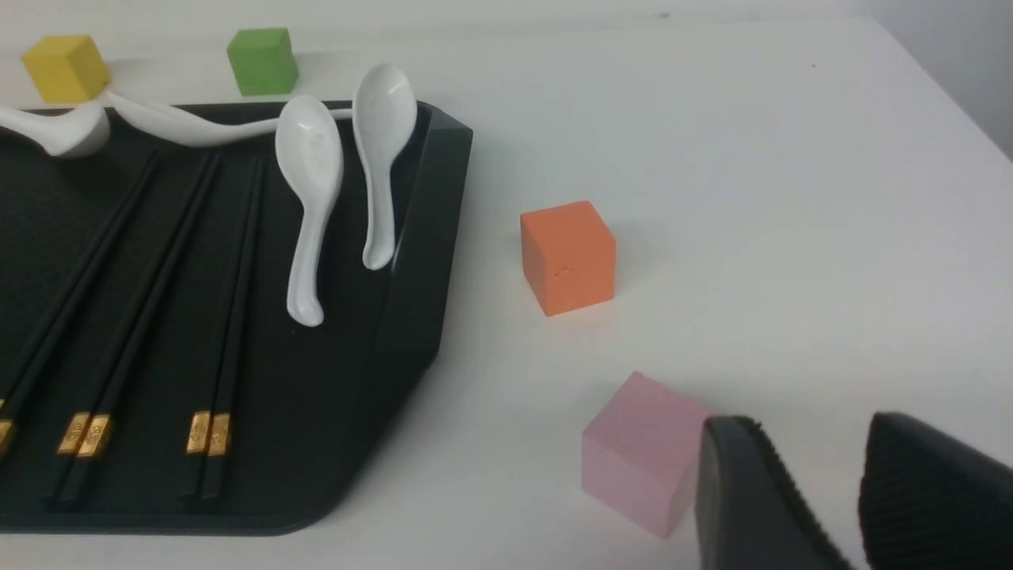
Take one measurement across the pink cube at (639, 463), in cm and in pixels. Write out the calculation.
Physical size: about 4.8 cm
Endpoints: (612, 508), (682, 394)
Apparent size = sqrt((682 - 612)^2 + (508 - 394)^2) = 134 px
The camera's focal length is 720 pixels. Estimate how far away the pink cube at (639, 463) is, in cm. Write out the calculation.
Distance = focal length * physical size / apparent size = 720 * 4.8 / 134 = 25.8 cm
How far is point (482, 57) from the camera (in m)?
0.57
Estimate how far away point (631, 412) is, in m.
0.25
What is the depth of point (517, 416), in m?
0.30
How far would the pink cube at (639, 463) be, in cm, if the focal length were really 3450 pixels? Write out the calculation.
Distance = focal length * physical size / apparent size = 3450 * 4.8 / 134 = 123.6 cm
